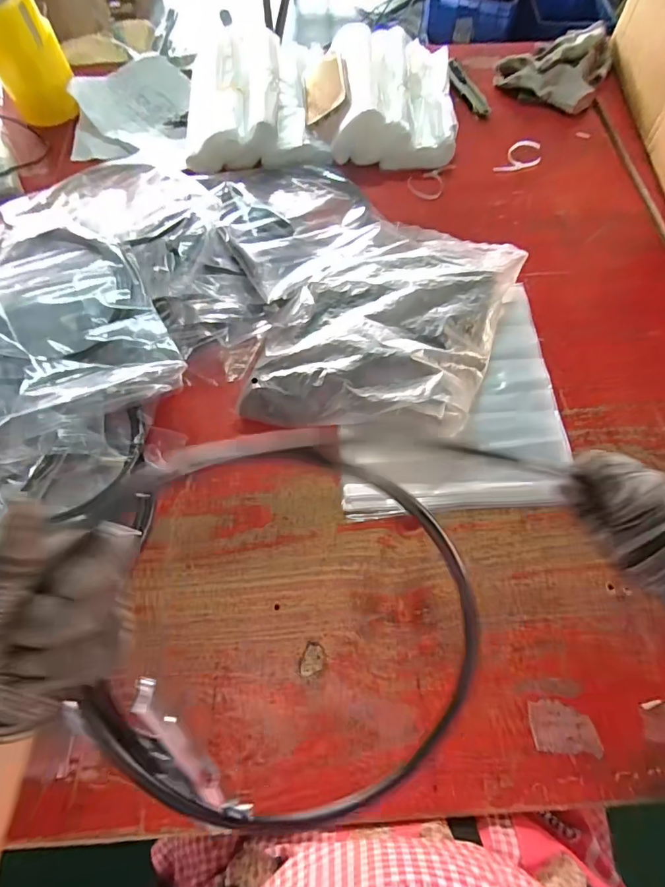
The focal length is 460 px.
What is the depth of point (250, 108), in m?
0.749
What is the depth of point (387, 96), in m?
0.734
